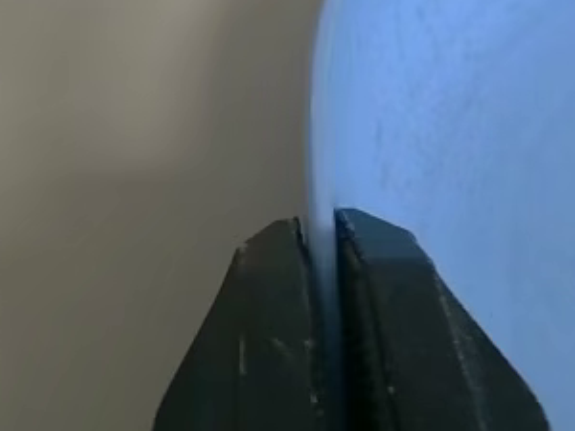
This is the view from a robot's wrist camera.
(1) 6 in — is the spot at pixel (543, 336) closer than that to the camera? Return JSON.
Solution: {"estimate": true}
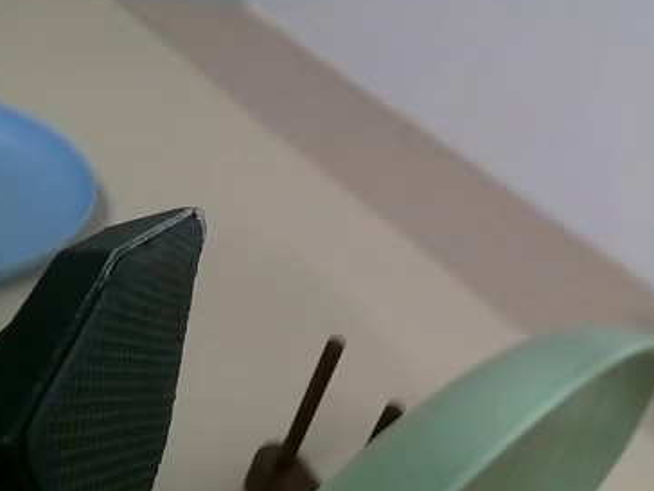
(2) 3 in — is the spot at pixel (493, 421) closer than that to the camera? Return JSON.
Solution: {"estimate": false}
